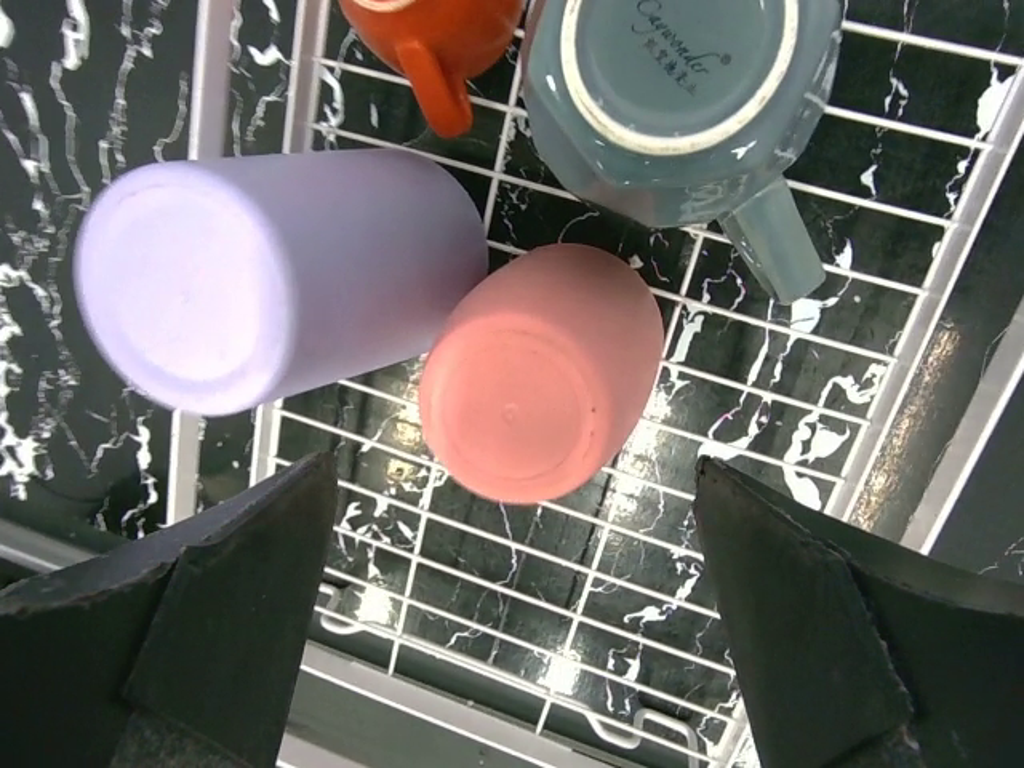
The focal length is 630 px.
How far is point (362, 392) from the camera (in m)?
0.339
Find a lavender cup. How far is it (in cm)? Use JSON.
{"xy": [274, 272], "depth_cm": 14.1}
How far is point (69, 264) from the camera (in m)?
0.357
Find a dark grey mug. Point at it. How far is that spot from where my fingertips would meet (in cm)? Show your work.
Where the fingertips would meet: pixel (510, 472), depth ≈ 14.9 cm
Dark grey mug: pixel (680, 96), depth ≈ 13.0 cm
Forward = object depth - fingertip depth = 13.0 - 14.9 = -1.9 cm
Right of the fingertips ≈ 3.6 cm
Down from the fingertips ≈ -8.1 cm
Total distance = sqrt(forward^2 + right^2 + down^2) = sqrt((-1.9)^2 + 3.6^2 + (-8.1)^2) = 9.1 cm
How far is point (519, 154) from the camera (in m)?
0.289
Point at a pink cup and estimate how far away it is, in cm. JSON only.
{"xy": [536, 376], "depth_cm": 15.7}
